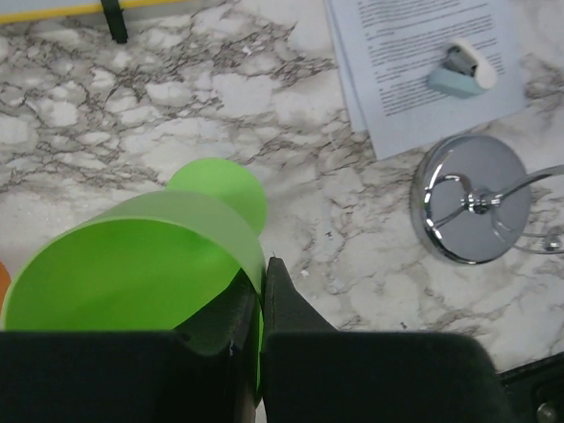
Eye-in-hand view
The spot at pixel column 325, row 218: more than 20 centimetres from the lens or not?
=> Yep.
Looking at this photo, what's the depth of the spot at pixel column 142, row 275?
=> Looks like 17.2 centimetres.
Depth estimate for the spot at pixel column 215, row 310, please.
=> Close to 9.2 centimetres.
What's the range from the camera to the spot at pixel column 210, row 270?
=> It's 18.4 centimetres away.
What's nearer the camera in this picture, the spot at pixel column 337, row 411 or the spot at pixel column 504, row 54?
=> Should be the spot at pixel column 337, row 411.
